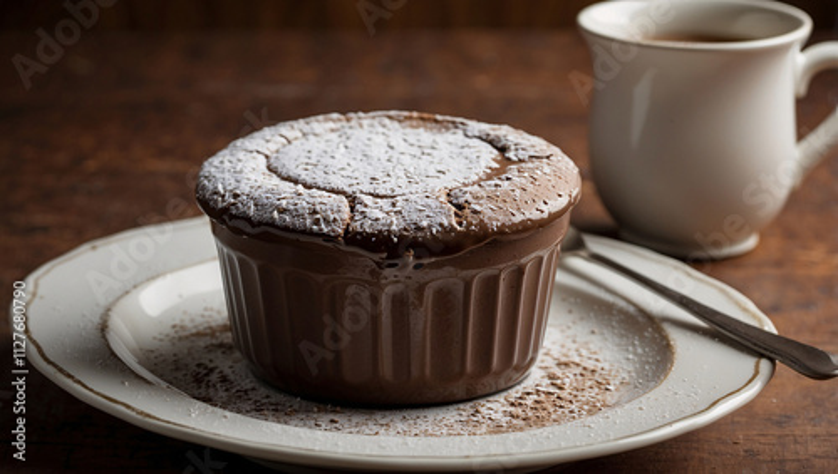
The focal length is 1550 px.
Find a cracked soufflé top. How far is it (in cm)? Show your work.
Location: (387, 183)
Edges: (200, 180), (579, 183)
Apparent size = sqrt((579 - 200)^2 + (183 - 180)^2) = 379 px
True size: about 9.7 cm
Distance from the camera = focal length * true size / apparent size = 1550 * 9.7 / 379 = 39.7 cm
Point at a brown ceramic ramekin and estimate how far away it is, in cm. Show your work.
Location: (387, 253)
Edges: (220, 253), (555, 257)
Apparent size = sqrt((555 - 220)^2 + (257 - 253)^2) = 335 px
True size: about 8.5 cm
Distance from the camera = focal length * true size / apparent size = 1550 * 8.5 / 335 = 39.3 cm
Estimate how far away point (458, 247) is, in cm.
37.6
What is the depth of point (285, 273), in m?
0.388
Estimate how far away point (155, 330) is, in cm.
44.0
